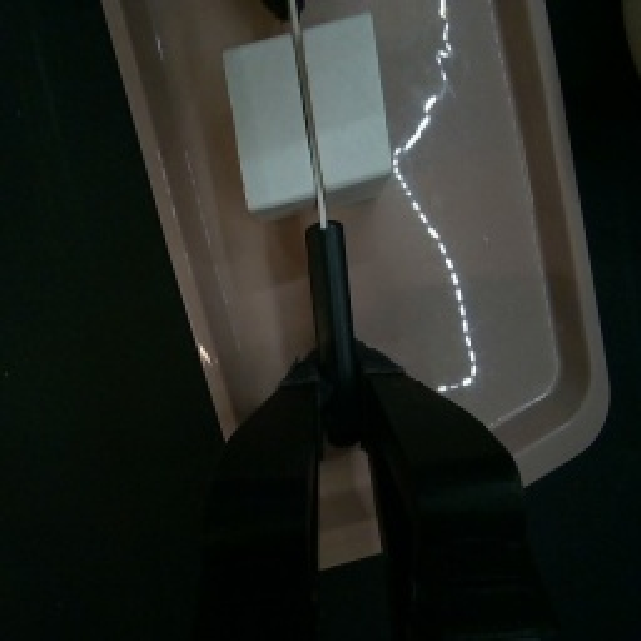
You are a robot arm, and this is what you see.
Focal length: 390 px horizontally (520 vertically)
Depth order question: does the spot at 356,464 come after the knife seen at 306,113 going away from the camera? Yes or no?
Yes.

